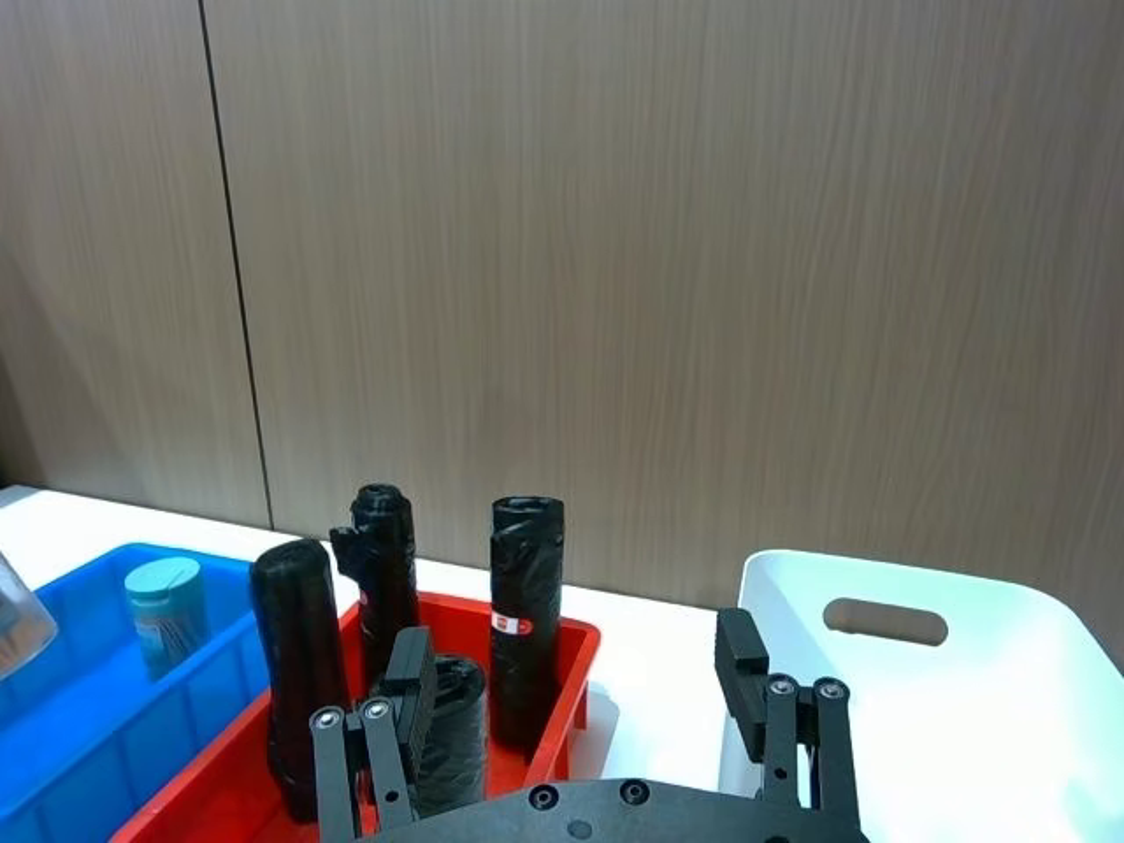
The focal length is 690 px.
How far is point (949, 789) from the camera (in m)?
0.423
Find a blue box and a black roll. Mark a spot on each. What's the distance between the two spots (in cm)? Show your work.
Blue box: pixel (95, 736), depth ≈ 36.5 cm
Black roll: pixel (529, 525), depth ≈ 41.7 cm
Gap in the image plane ≈ 25.2 cm
Depth gap = 41.7 − 36.5 = 5.2 cm
Straight-line distance = √(gap in the image plane² + depth gap²) = √(25.2² + 5.2²) = 25.7 cm
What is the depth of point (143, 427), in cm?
75.5
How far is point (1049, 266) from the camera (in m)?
0.466
